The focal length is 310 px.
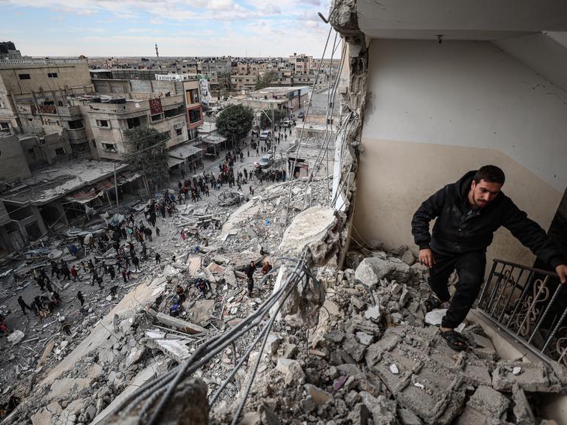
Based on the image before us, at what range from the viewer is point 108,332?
955cm

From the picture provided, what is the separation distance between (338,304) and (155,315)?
706 cm

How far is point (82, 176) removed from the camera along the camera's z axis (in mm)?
21283

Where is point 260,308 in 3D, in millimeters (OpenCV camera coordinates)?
(-147, 620, 1989)

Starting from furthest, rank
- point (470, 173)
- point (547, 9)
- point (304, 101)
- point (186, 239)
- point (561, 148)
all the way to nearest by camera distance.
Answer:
point (304, 101) → point (186, 239) → point (561, 148) → point (470, 173) → point (547, 9)

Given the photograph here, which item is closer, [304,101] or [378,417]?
[378,417]

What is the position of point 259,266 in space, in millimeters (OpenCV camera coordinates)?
(-833, 1911, 10878)

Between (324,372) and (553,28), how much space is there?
349cm

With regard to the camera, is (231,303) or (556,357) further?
(231,303)

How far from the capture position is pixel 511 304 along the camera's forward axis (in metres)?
4.67

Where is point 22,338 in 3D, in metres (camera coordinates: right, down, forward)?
(-9.50, 4.59, 11.39)

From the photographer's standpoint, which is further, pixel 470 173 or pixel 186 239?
pixel 186 239

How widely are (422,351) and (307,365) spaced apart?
1.22 metres

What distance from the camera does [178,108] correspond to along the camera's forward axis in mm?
28280

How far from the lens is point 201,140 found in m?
31.8

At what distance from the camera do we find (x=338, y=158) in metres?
5.68

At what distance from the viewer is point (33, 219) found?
1795 centimetres

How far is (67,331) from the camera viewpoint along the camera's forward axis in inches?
435

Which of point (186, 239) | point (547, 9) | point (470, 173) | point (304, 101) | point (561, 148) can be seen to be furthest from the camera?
point (304, 101)

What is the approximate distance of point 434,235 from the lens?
3407 mm

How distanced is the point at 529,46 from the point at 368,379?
372cm

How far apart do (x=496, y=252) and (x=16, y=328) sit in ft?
51.8

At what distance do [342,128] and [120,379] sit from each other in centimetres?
758
